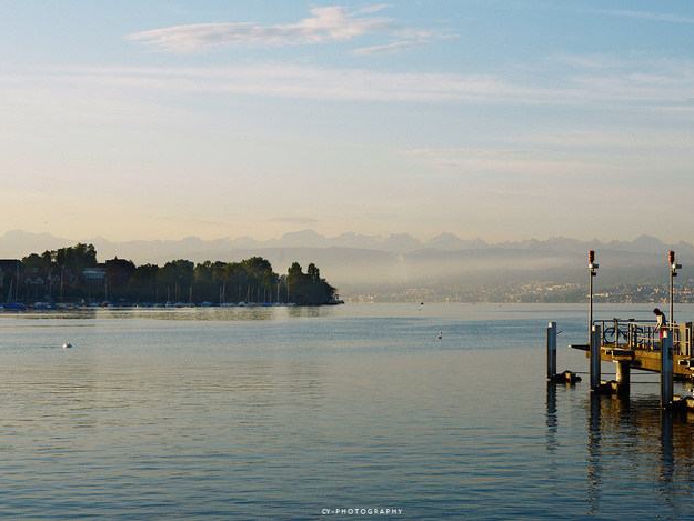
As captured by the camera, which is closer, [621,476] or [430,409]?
[621,476]

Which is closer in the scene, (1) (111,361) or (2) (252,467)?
(2) (252,467)

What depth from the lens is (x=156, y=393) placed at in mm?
51281

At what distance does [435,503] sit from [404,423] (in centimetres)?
1424

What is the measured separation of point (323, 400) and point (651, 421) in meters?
16.7

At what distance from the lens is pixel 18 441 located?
1346 inches

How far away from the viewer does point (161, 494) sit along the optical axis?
25.3 meters

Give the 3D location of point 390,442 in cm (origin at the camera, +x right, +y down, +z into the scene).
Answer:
(162, 682, 3366)

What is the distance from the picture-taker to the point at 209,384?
2212 inches

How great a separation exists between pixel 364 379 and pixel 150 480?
34.1 m

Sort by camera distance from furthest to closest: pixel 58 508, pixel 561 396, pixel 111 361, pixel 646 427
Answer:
1. pixel 111 361
2. pixel 561 396
3. pixel 646 427
4. pixel 58 508

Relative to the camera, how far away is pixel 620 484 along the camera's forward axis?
87.4 feet

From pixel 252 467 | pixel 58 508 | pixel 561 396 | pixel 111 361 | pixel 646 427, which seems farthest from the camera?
pixel 111 361

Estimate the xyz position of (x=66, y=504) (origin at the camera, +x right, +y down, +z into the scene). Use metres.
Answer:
(-7.55, 6.57, 24.33)

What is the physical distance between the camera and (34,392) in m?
52.0

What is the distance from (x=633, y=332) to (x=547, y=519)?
30.4 meters

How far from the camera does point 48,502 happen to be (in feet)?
80.7

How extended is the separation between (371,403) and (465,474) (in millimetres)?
18591

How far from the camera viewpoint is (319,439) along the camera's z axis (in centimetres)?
3465

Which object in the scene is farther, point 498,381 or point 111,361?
point 111,361

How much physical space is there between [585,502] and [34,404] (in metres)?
30.9

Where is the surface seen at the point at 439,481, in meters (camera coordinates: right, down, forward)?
(2.77, 6.64, 27.02)

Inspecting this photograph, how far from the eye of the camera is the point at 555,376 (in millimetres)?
57659
